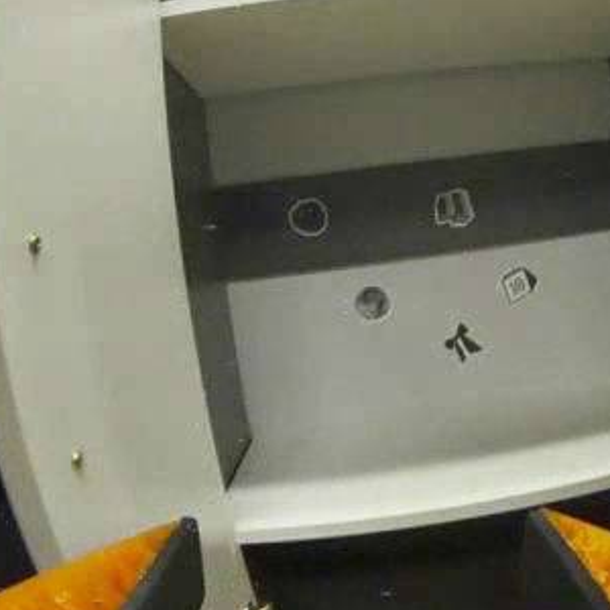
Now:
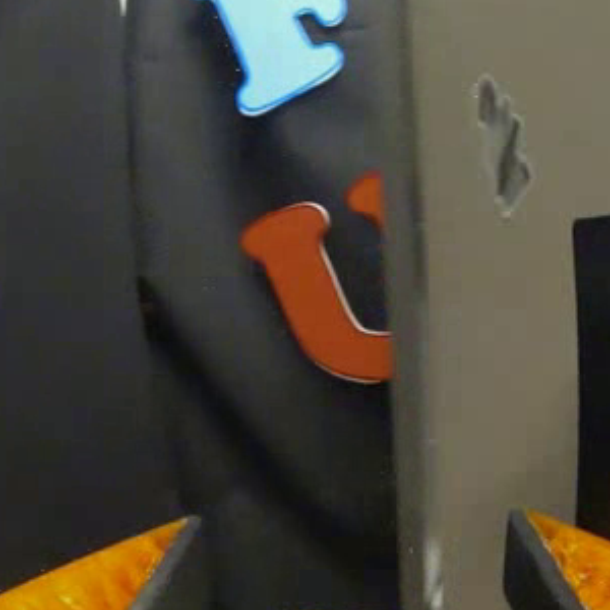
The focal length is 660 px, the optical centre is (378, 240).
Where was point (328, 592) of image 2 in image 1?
hidden
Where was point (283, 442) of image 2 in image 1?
hidden
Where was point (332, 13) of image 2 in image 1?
hidden
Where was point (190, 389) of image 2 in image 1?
hidden
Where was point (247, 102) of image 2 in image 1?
hidden
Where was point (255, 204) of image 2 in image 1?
hidden
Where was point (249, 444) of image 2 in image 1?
hidden
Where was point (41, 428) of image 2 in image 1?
out of view
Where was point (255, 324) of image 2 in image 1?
hidden
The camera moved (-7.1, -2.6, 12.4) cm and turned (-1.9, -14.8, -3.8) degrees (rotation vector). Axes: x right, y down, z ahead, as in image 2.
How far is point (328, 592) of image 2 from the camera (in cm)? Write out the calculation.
Same point in image 1: hidden, so can't triangulate
Depth by eye ~ 103.8 cm
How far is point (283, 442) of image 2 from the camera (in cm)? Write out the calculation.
Same point in image 1: hidden, so can't triangulate
Depth by eye ~ 102.5 cm
